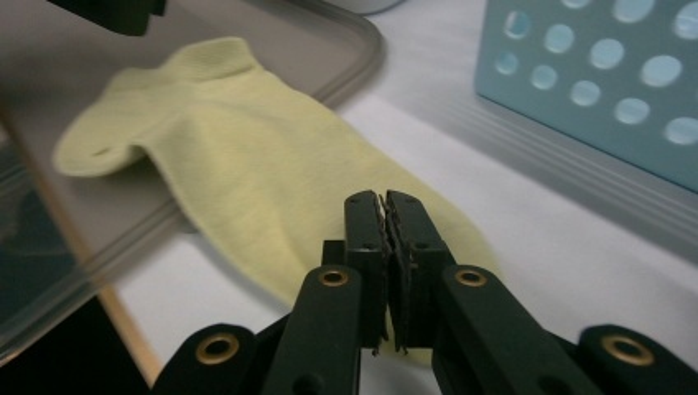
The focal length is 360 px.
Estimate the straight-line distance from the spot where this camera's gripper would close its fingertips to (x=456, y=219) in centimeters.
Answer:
3.0

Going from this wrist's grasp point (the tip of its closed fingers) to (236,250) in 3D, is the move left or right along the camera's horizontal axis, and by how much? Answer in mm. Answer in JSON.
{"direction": "left", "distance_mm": 43}

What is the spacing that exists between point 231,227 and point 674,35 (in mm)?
135

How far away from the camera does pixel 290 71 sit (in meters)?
0.183

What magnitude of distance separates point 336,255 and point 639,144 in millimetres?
114

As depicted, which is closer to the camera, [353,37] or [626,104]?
[626,104]

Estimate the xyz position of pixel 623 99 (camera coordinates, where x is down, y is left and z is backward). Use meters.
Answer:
(-0.032, -0.089, -0.115)

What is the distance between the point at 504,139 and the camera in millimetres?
143

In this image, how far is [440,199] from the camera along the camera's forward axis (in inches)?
5.07

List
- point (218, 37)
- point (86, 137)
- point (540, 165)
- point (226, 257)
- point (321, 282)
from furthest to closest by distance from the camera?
point (218, 37) > point (86, 137) > point (540, 165) > point (226, 257) > point (321, 282)

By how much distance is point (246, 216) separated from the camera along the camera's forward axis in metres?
0.112

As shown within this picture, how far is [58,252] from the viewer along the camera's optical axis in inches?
5.18

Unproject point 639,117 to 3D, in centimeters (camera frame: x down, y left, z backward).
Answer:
(-2.6, -9.5, -11.5)

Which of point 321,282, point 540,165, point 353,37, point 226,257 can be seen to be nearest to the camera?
point 321,282

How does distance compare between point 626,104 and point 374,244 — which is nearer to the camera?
point 374,244

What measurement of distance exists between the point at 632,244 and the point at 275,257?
0.365 feet

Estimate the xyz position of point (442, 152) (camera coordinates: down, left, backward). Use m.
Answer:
(-0.018, -0.038, -0.143)

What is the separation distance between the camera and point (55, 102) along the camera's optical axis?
188 mm

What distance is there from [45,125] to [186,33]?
92mm

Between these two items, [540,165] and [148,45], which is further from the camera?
[148,45]

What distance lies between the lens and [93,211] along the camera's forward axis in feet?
0.466

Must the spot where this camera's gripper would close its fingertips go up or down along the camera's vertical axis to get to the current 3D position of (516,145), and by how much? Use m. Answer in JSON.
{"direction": "up", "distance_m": 0.027}

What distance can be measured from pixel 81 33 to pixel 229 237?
21.7 centimetres

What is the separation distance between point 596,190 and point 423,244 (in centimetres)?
9.1

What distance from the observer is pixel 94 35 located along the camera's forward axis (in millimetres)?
226

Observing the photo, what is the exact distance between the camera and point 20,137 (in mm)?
174

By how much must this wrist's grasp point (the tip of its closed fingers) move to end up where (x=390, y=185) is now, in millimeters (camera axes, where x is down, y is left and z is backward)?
(-11, -6, -9)
